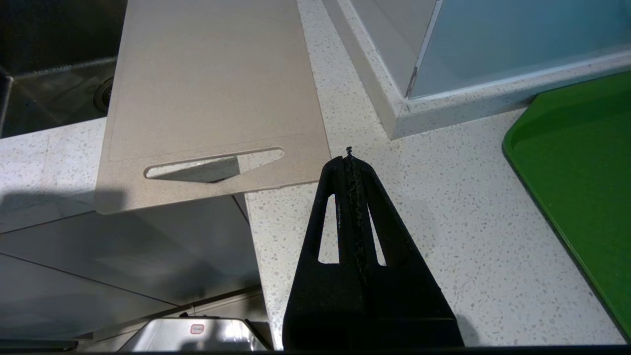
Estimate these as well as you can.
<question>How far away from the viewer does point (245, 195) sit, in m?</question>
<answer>0.334</answer>
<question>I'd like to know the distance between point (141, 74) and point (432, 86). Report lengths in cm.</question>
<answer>37.8</answer>
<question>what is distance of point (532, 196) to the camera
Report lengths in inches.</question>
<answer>12.4</answer>
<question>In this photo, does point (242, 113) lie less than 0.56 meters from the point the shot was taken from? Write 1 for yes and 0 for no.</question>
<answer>1</answer>
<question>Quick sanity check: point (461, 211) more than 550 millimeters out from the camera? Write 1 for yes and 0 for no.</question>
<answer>0</answer>
